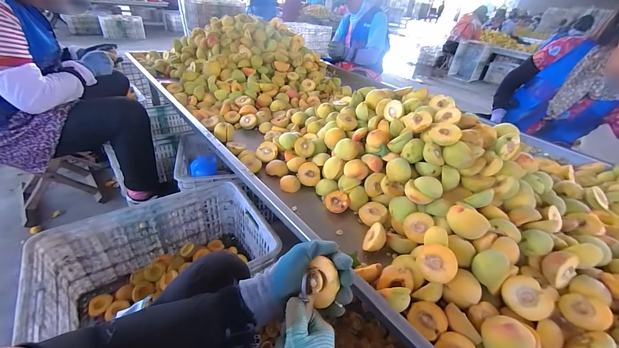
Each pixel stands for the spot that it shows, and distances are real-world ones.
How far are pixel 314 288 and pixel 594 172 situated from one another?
1.102 m

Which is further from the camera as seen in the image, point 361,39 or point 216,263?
point 361,39

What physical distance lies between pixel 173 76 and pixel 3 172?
90.7 centimetres

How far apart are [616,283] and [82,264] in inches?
48.08

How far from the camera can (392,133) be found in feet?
2.266

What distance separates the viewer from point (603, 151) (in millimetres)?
1394

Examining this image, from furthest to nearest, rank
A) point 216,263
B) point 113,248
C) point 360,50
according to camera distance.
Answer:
1. point 360,50
2. point 113,248
3. point 216,263

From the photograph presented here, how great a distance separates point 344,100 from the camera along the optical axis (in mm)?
961

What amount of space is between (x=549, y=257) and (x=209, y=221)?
0.927 metres

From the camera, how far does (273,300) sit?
34.5cm

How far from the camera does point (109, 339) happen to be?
0.293 meters

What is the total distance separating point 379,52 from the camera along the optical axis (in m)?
1.899

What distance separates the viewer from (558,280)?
44.8 centimetres

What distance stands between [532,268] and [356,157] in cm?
40.5

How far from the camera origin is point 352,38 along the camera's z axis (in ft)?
6.155

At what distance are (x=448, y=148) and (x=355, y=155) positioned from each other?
8.17 inches

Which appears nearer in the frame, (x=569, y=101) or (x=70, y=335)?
(x=70, y=335)

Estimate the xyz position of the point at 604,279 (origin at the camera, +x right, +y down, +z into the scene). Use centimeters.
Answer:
(52.1, 18.6, 46.4)

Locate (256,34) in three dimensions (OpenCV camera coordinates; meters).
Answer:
(-0.264, -0.692, 1.300)

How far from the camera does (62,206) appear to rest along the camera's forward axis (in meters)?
1.110

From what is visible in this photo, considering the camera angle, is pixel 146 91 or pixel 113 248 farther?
pixel 146 91

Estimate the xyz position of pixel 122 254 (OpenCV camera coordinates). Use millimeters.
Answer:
(-580, 252, 817)

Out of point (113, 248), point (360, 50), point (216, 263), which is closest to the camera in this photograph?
point (216, 263)
